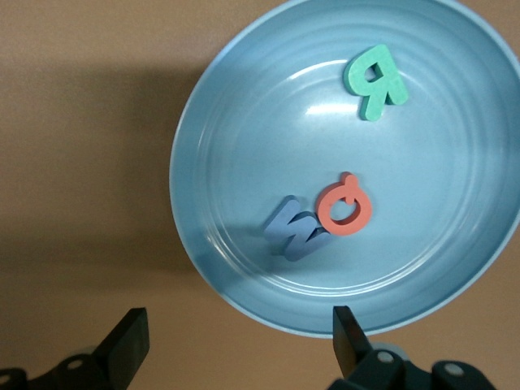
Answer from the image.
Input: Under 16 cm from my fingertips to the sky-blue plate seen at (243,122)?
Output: yes
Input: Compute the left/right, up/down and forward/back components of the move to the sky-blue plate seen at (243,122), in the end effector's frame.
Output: 0.1 cm to the right, 9.9 cm up, 2.1 cm forward
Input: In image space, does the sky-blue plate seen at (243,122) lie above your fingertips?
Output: yes
